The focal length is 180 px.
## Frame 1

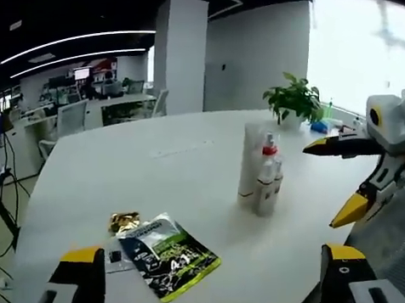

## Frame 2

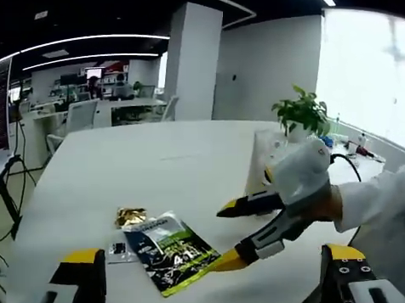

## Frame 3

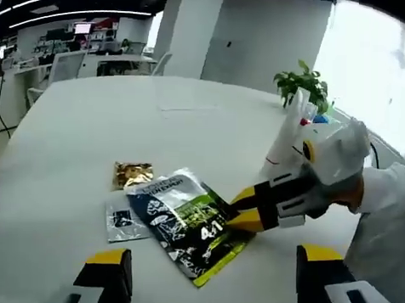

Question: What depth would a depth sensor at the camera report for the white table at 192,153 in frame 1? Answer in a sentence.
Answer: The depth is 25.5 in.

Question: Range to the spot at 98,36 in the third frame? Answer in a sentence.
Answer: The spot at 98,36 in the third frame sits about 122.1 in away.

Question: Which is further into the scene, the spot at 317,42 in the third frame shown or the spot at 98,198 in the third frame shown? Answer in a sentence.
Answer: That's the spot at 317,42 in the third frame shown.

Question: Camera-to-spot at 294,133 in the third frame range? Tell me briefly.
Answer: Maybe 11.9 in.

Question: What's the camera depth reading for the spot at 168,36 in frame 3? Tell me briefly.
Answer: 99.3 in from the camera.

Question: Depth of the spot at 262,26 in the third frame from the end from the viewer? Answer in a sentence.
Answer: It's about 98.9 in away.

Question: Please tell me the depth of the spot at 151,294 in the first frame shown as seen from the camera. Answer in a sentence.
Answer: It's about 7.5 in away.

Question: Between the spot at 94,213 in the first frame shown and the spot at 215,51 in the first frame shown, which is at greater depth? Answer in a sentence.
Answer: That's the spot at 215,51 in the first frame shown.

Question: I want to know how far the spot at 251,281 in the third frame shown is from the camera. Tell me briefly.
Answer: Roughly 6.3 in.

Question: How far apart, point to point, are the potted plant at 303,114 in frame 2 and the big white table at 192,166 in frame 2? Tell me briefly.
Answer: About 30.4 in apart.

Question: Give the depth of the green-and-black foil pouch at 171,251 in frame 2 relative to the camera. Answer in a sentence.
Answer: It's 10.5 in away.

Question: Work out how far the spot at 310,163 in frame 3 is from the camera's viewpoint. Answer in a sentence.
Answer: Its depth is about 6.8 in.

